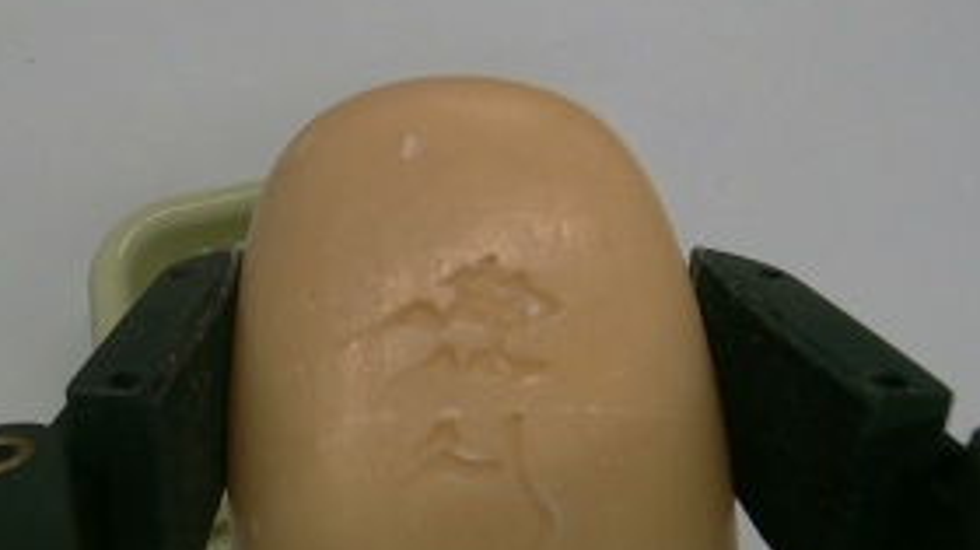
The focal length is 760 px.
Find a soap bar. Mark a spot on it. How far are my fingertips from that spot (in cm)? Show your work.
Where the fingertips would meet: pixel (450, 310), depth ≈ 11.4 cm
Soap bar: pixel (484, 509), depth ≈ 7.0 cm
Forward = object depth - fingertip depth = 7.0 - 11.4 = -4.4 cm
Right of the fingertips ≈ 0.0 cm
Down from the fingertips ≈ 1.5 cm
Total distance = √(forward² + right² + down²) = √((-4.4)² + 0.0² + 1.5²) = 4.6 cm
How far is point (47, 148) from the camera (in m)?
0.217
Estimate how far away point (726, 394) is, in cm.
8.6
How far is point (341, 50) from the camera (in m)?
0.241
